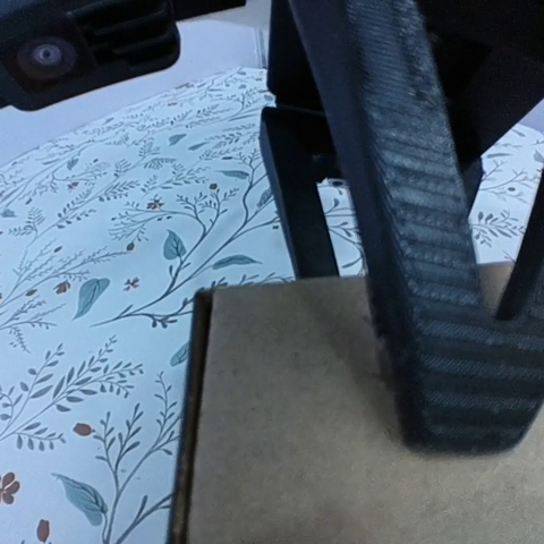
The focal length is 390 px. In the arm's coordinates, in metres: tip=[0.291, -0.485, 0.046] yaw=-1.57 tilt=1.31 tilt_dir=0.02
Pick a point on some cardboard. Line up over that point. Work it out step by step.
Cardboard: pixel (294, 458)
Where the gripper would land: (255, 466)
Gap right in the picture ~ 0.010 m
Gap up in the picture ~ -0.022 m (measured parallel to the ground, though from here the point appears above the landing spot)
Picture right, in the arm's axes = (cos(yaw), sin(yaw)) = (cos(-1.57), sin(-1.57)) = (0.001, -1.000)
Picture up, in the arm's axes = (-sin(yaw), cos(yaw)) = (1.000, 0.001)
Move = gap right * picture right + gap up * picture up = 0.010 * (0.001, -1.000) + (-0.022) * (1.000, 0.001) = (-0.022, -0.010) m
Target = tip + move = (0.291, -0.485) + (-0.022, -0.010) = (0.269, -0.495) m
Length of the move = sqrt((-0.022)**2 + (-0.010)**2) = 0.024 m
Lined up to begin with (within 0.02 m)? 0.024 >= 0.02, so no
